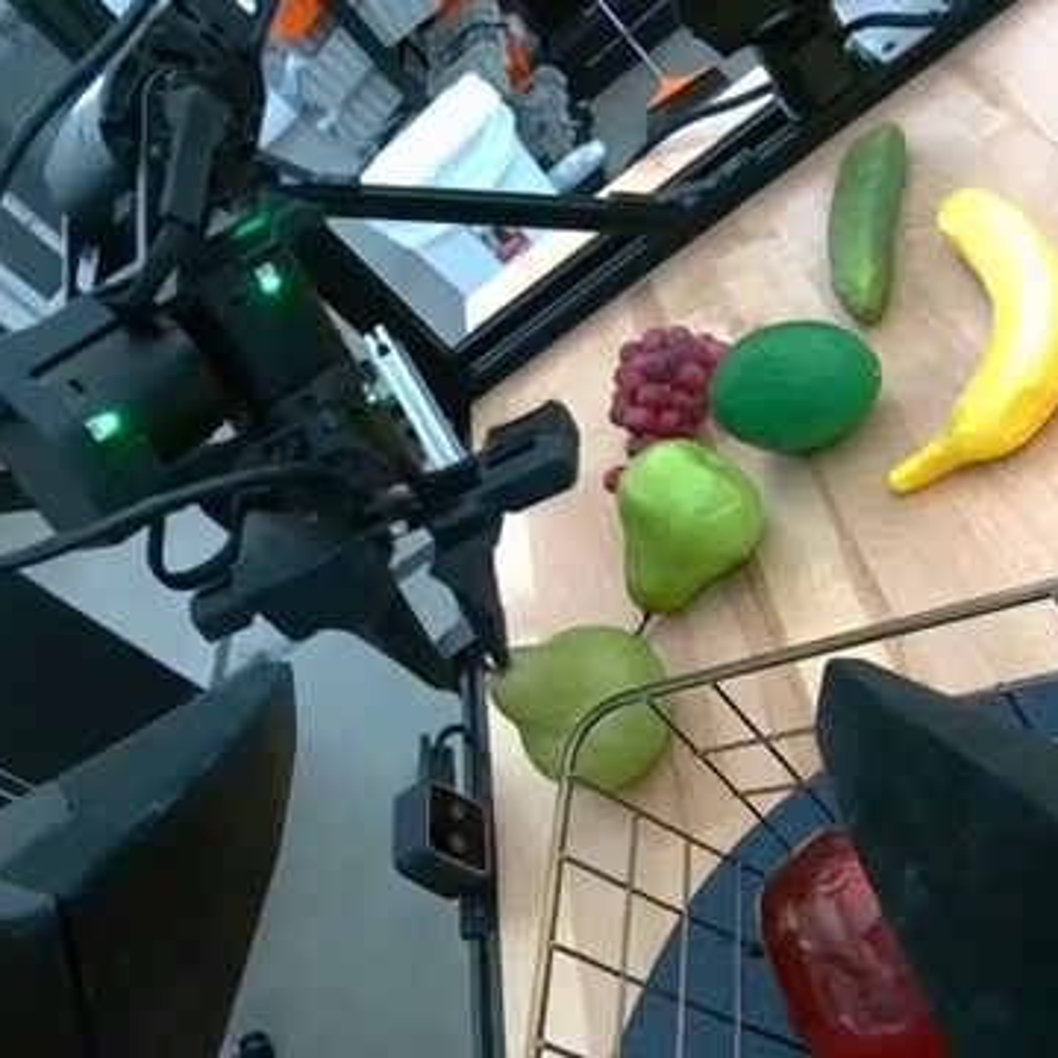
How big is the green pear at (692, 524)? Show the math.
Real size: about 7.6 cm
Edges: (682, 441), (700, 590)
Apparent size = sqrt((700 - 682)^2 + (590 - 441)^2) = 150 px
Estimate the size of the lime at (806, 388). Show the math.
Real size: about 7.7 cm
Edges: (720, 364), (870, 407)
Apparent size = sqrt((870 - 720)^2 + (407 - 364)^2) = 156 px
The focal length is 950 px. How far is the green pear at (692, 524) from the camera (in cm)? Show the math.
Distance from the camera = focal length * real size / apparent size = 950 * 7.6 / 150 = 48.1 cm
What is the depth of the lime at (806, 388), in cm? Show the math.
Distance from the camera = focal length * real size / apparent size = 950 * 7.7 / 156 = 46.9 cm
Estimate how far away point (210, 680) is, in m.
2.759
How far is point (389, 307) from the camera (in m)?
0.761
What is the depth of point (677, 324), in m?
0.673
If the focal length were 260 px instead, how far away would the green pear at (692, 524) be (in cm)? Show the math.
Distance from the camera = focal length * real size / apparent size = 260 * 7.6 / 150 = 13.2 cm
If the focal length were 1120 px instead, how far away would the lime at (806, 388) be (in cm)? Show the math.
Distance from the camera = focal length * real size / apparent size = 1120 * 7.7 / 156 = 55.3 cm
